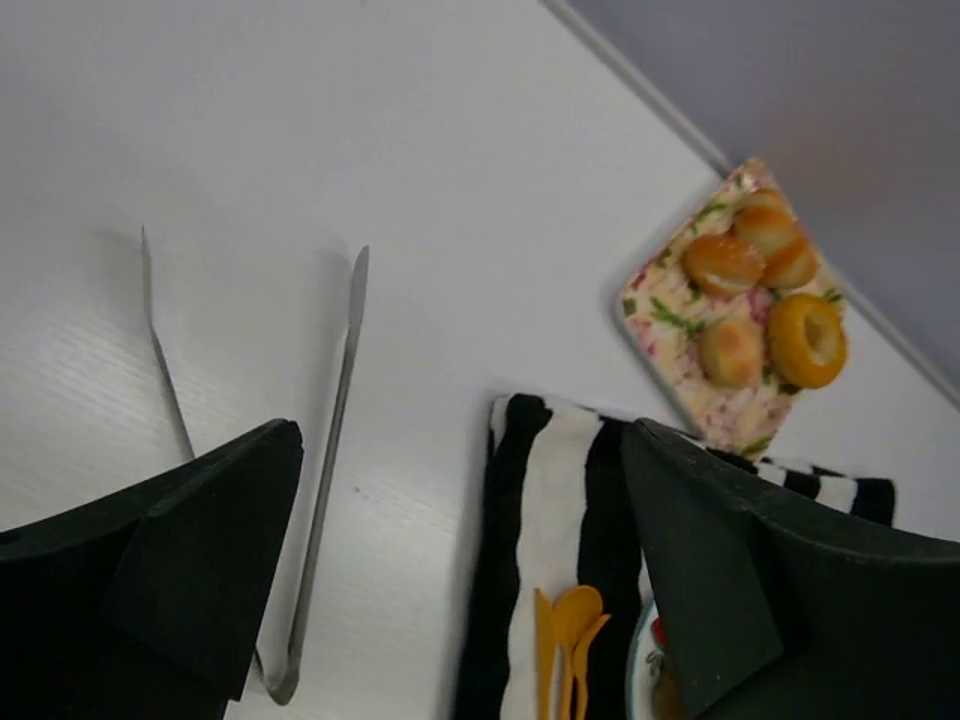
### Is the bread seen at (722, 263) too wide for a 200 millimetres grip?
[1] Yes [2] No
2

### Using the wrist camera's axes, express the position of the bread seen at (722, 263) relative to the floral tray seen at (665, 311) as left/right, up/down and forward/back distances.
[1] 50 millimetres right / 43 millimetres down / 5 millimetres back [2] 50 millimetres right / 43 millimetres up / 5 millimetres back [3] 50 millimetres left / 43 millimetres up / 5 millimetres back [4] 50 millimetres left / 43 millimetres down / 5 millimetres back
2

